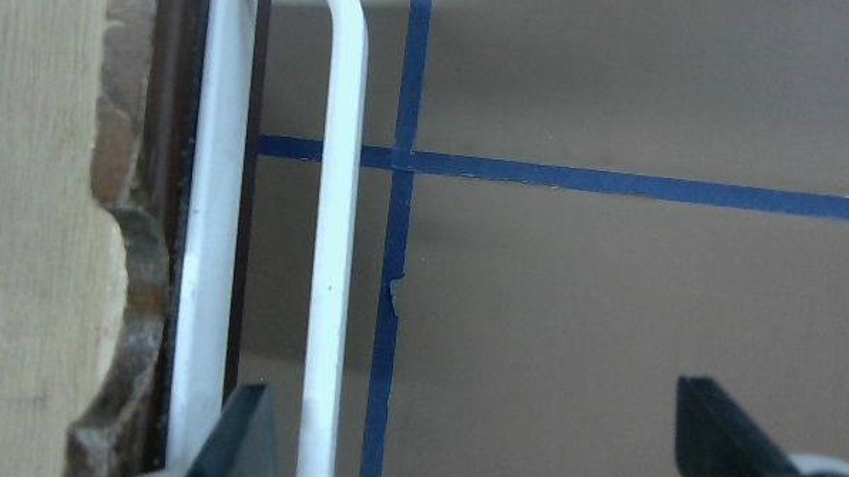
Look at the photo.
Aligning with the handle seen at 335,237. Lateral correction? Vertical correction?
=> 3.1 cm left / 4.2 cm up
